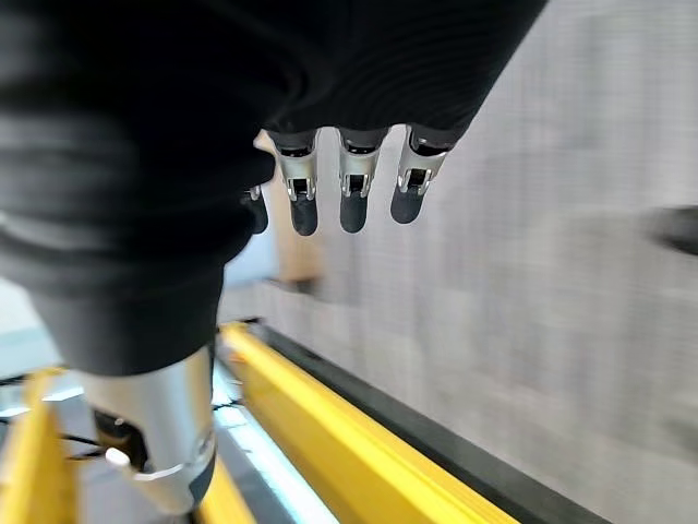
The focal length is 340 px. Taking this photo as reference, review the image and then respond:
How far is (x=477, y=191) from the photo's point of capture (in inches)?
22.99

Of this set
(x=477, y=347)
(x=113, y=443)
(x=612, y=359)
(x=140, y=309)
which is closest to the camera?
(x=140, y=309)

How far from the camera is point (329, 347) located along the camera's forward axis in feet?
3.824

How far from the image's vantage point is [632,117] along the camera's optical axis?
40.0 cm

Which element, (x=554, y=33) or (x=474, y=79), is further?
(x=554, y=33)

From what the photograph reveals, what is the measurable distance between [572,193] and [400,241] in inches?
13.55

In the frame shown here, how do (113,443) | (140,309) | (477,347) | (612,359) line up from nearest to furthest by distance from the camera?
(140,309), (113,443), (612,359), (477,347)

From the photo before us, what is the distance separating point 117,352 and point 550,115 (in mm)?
570

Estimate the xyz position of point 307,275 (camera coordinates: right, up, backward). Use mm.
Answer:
(-85, 10, -1136)

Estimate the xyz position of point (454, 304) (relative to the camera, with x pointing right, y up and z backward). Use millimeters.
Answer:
(242, -50, -687)

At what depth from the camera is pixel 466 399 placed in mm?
721

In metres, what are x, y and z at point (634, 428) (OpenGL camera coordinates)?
(0.425, -0.211, -0.484)

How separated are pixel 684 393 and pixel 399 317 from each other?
1.630ft

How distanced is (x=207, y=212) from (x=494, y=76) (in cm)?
7.1

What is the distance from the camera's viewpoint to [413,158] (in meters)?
0.134

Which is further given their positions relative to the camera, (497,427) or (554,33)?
(497,427)

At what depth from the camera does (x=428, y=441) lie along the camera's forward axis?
85.3 centimetres

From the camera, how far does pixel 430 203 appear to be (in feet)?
2.198

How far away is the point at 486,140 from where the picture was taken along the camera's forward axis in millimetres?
546

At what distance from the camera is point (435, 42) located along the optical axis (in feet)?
0.209

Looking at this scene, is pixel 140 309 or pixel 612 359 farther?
pixel 612 359

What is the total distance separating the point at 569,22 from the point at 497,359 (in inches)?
20.21

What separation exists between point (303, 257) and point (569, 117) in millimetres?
786
